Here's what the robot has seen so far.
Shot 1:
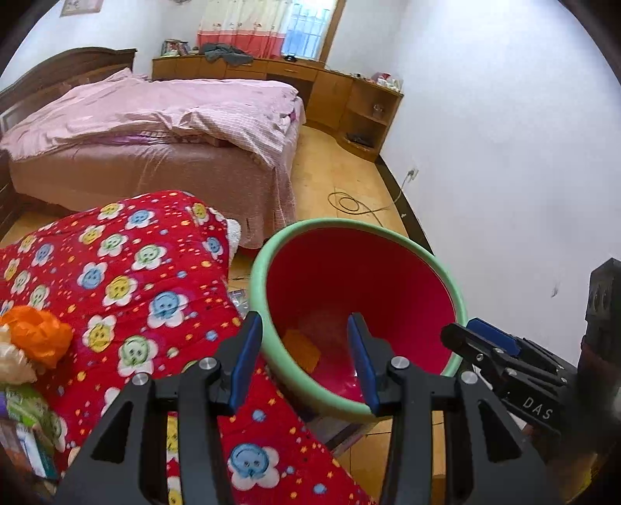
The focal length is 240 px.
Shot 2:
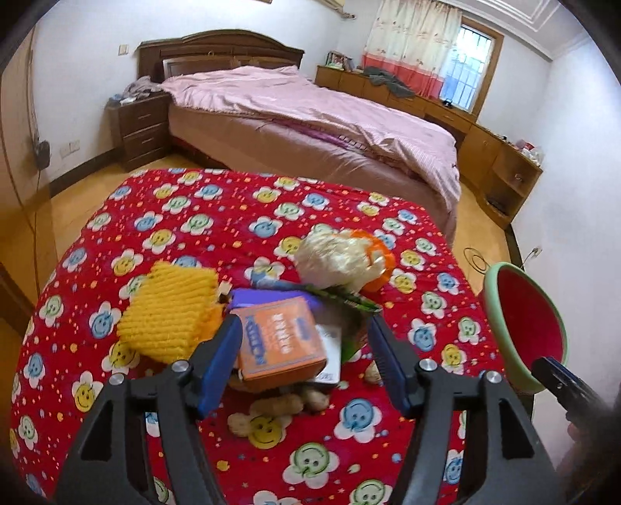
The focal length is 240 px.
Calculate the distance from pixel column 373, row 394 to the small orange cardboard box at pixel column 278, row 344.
~109 millimeters

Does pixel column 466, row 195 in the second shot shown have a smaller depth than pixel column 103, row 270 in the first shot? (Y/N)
N

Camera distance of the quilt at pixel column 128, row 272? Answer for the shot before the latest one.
~194 millimeters

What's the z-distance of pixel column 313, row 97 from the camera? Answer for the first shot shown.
~2437 millimeters

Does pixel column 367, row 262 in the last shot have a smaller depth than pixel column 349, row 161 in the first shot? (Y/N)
Y

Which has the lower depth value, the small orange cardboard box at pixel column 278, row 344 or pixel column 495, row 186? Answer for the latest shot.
the small orange cardboard box at pixel column 278, row 344

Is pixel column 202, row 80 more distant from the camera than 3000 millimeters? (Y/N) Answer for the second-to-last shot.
N

